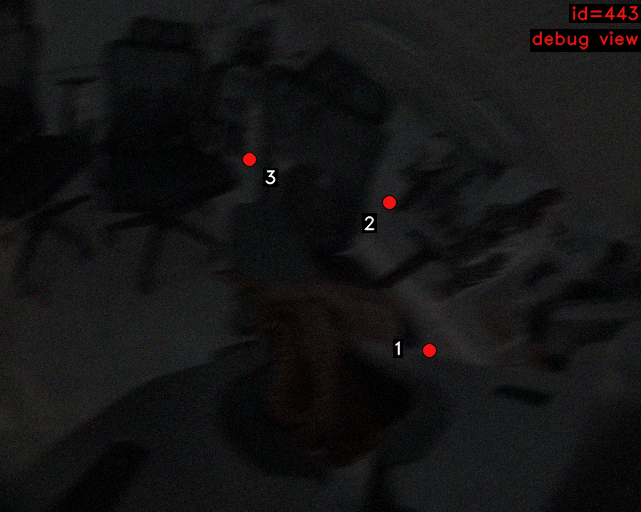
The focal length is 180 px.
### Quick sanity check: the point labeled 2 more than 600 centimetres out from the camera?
no

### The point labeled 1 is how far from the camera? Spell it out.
one hundred twenty-five centimetres

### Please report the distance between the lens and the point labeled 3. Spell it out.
one hundred eighty-seven centimetres

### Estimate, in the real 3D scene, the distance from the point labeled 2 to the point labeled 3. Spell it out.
two hundred forty-two centimetres

